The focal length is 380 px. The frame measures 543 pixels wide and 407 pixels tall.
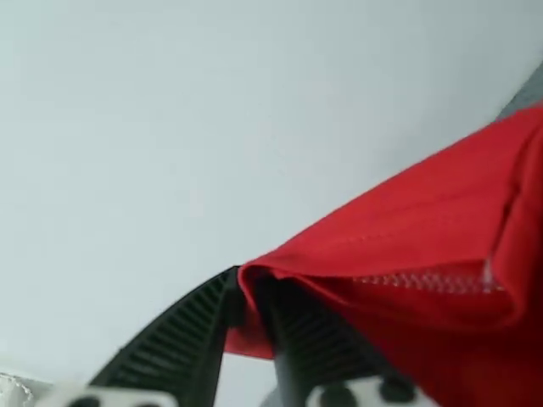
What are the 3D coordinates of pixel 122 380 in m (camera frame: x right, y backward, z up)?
(-0.030, -0.079, -0.036)

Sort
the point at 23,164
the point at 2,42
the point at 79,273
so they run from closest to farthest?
the point at 2,42 < the point at 23,164 < the point at 79,273

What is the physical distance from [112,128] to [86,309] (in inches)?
7.50

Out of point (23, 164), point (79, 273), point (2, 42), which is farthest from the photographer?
point (79, 273)

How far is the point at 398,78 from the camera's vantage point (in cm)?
35.6

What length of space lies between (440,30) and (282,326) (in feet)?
1.126

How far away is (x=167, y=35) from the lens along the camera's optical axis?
12.47 inches

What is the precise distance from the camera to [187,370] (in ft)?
0.271

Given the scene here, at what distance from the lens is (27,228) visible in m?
0.356

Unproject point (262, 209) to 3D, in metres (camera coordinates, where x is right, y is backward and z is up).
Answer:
(-0.008, -0.384, -0.005)

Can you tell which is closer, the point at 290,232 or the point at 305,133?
the point at 305,133

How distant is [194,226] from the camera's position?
0.376 m

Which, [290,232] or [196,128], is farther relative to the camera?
[290,232]

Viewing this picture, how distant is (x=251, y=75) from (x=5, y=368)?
1.313ft

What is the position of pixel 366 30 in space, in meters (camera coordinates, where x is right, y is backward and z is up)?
(0.085, -0.337, 0.152)

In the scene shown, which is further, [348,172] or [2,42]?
[348,172]

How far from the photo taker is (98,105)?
32.7 centimetres

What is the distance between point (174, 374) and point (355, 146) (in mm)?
323

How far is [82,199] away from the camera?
35.3cm

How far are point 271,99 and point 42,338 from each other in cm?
33.9

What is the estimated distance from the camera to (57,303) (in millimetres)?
388

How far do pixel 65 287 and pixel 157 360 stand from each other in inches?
13.76

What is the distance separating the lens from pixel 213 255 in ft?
1.284
